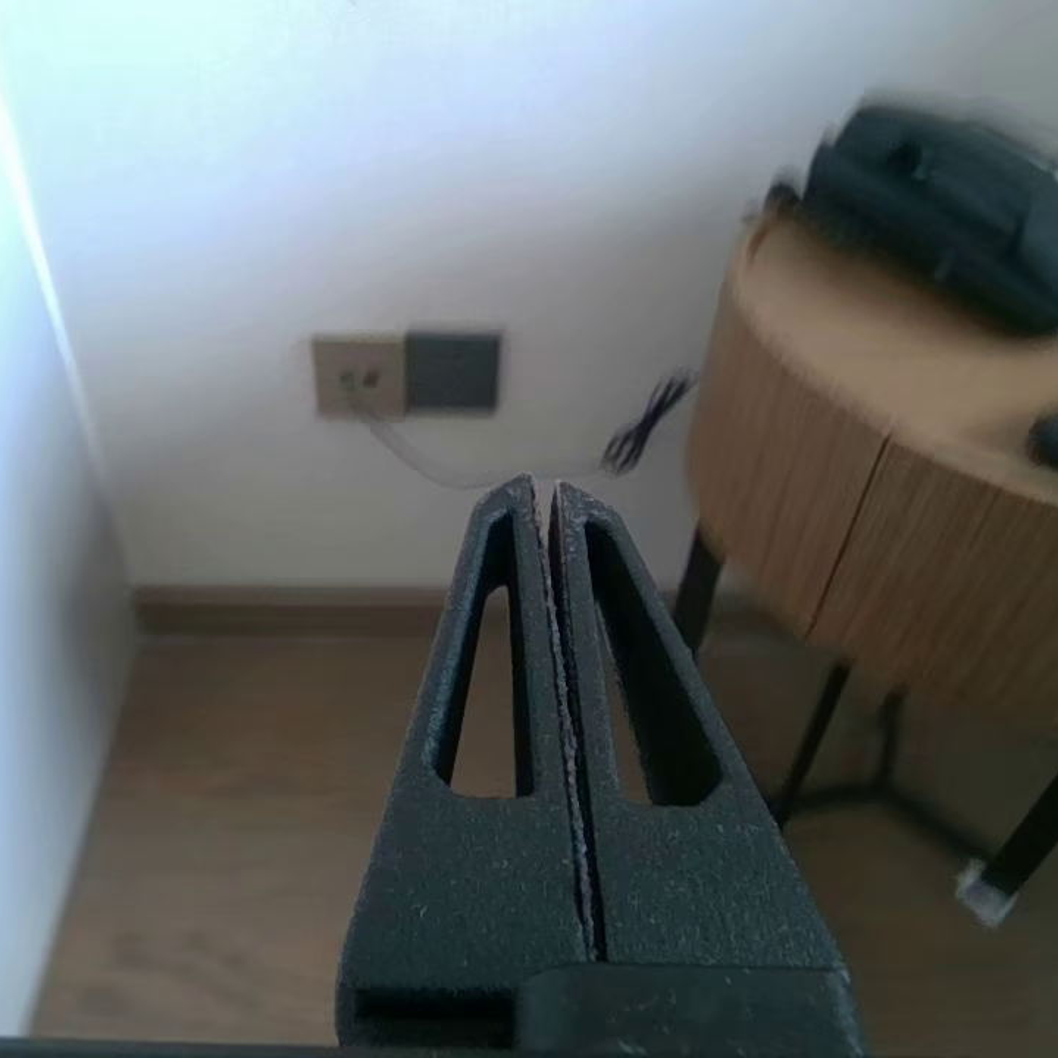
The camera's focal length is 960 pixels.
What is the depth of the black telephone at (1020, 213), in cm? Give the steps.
Real size ≈ 10.6 cm
Endpoints: (980, 310), (1047, 149)
Size in pixels = sqrt((1047 - 980)^2 + (310 - 149)^2) = 174 px
Depth = focal length * real size / size in pixels = 960 * 10.6 / 174 = 58.5 cm
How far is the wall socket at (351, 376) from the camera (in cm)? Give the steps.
Real size ≈ 8.9 cm
Endpoints: (315, 376), (406, 376)
Size in pixels = 406 - 315 = 91 px
Depth = focal length * real size / size in pixels = 960 * 8.9 / 91 = 93.9 cm
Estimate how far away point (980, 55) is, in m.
0.730
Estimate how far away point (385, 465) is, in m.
1.013
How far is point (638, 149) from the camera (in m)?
0.781
